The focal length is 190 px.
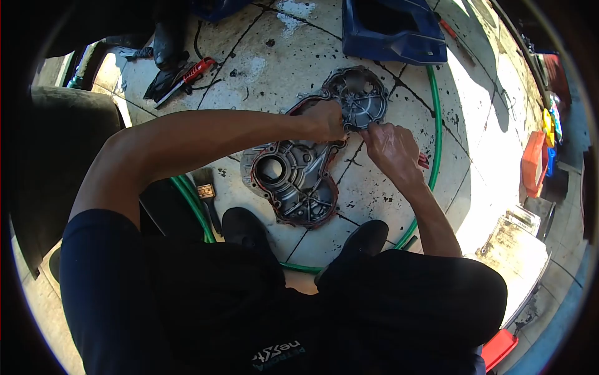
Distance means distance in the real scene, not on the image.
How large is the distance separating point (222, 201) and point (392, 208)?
1.526 feet

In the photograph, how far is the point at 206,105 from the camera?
38.8 centimetres

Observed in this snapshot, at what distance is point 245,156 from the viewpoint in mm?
422

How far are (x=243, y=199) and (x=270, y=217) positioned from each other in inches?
3.26

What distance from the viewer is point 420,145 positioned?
1.489 feet

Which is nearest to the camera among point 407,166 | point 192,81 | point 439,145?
point 407,166

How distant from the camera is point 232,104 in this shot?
0.39 metres

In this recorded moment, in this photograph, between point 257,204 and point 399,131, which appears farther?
point 257,204

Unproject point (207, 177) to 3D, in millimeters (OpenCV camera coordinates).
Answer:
(-233, -43, 422)

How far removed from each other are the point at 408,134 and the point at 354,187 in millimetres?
218

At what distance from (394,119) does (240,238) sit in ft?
1.61

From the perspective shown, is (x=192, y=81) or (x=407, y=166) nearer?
(x=407, y=166)

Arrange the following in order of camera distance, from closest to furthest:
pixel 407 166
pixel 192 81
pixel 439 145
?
pixel 407 166 → pixel 192 81 → pixel 439 145

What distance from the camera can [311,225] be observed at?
0.47 meters

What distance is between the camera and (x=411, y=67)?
382mm

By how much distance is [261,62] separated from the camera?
365mm

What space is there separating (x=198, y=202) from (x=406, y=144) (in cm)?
48.0

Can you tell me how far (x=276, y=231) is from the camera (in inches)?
19.65

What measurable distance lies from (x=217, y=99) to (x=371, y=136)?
360 mm

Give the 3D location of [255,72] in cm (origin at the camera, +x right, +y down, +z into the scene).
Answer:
(-11.2, -28.8, 37.3)

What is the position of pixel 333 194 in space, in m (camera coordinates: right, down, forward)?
(0.071, -0.002, 0.448)

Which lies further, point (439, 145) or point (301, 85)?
point (439, 145)

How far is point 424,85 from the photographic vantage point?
1.317 ft
